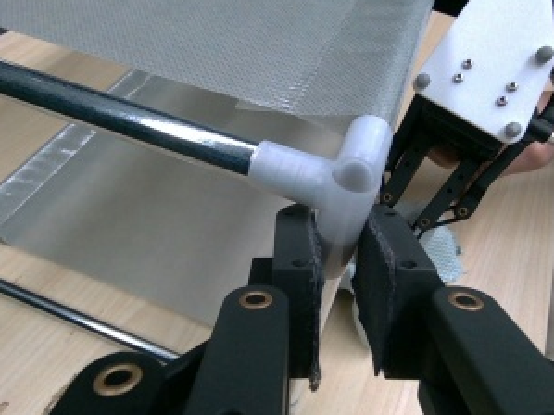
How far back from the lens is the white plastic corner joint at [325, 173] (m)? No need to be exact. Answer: 0.09 m
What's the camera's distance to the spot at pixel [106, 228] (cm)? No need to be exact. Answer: 32 cm
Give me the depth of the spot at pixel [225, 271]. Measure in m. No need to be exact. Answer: 0.30 m
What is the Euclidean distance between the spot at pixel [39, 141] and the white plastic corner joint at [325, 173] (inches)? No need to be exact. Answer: 14 in
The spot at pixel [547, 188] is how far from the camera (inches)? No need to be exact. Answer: 14 in
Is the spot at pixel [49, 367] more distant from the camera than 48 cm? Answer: no
